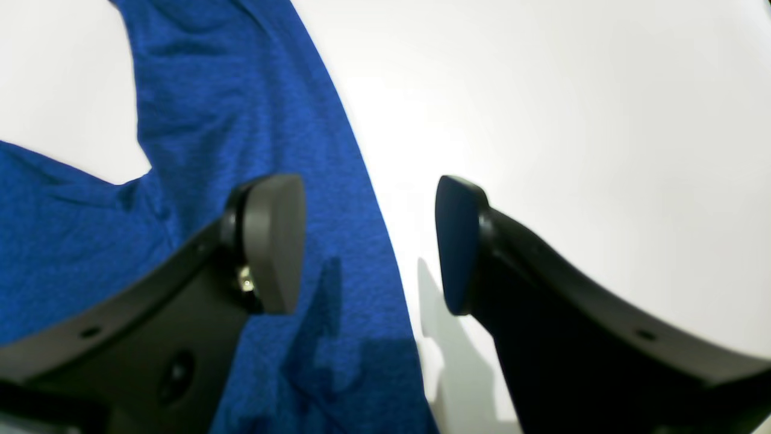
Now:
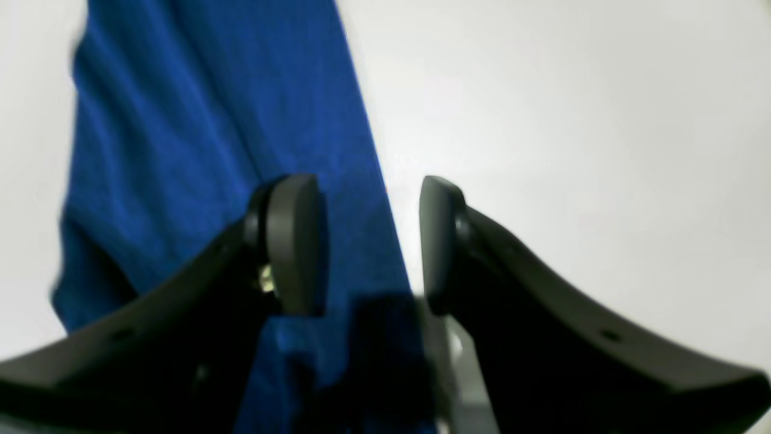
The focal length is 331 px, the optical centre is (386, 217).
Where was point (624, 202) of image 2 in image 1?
[462, 175]
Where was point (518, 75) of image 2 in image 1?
[404, 105]
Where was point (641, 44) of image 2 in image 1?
[473, 87]
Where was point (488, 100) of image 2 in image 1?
[387, 120]
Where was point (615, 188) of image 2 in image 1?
[458, 167]
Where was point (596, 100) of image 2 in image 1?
[447, 119]
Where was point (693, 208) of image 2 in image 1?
[500, 177]
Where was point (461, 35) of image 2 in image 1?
[372, 83]
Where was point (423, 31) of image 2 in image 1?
[350, 81]
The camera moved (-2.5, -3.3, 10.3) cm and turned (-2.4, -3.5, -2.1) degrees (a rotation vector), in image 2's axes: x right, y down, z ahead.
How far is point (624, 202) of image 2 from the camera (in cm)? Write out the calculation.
In image 1: (462, 175)
Lens distortion: small
Corrected for the turn = (462, 175) rotated by (2.4, 3.5, 2.1) degrees = (486, 163)
Disparity in x = 486 - 624 = -138 px
Pixels from centre = 486 - 386 = 100 px
Depth = (focal length * move right - pixels from centre * move ahead) / disparity = (331 * (-2.5) - 100 * 10.3) / (-138) = (-827.5 - 1030) / (-138) = -1857.5 / (-138) = 13.5 cm
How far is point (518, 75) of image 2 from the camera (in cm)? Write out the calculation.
In image 1: (404, 105)
Lens distortion: small
Corrected for the turn = (404, 105) rotated by (2.4, 3.5, 2.1) degrees = (429, 90)
Disparity in x = 429 - 518 = -89 px
Pixels from centre = 429 - 386 = 43 px
Depth = (focal length * move right - pixels from centre * move ahead) / disparity = (331 * (-2.5) - 43 * 10.3) / (-89) = (-827.5 - 442.9) / (-89) = -1270.4 / (-89) = 14.3 cm
